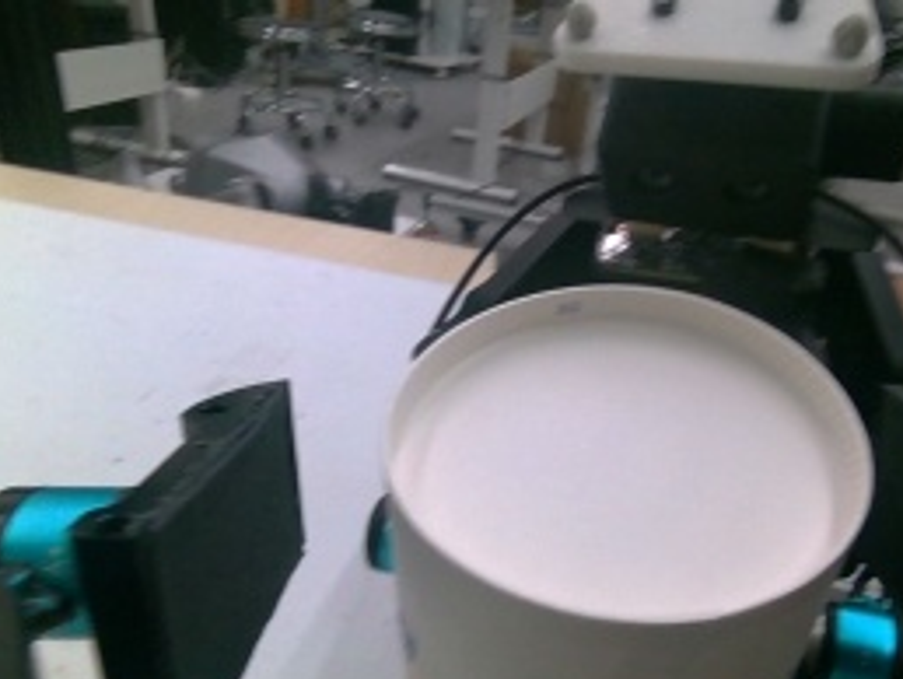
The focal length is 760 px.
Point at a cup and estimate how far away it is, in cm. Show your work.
Position in the image: (631, 456)
Opposite edges: (397, 563), (838, 563)
Apparent size = 838 - 397 = 441 px
Actual size ≈ 4.9 cm
Distance from the camera = focal length × actual size / apparent size = 760 × 4.9 / 441 = 8.4 cm
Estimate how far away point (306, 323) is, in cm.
41.3
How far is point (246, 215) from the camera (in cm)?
58.0
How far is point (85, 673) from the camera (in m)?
0.219
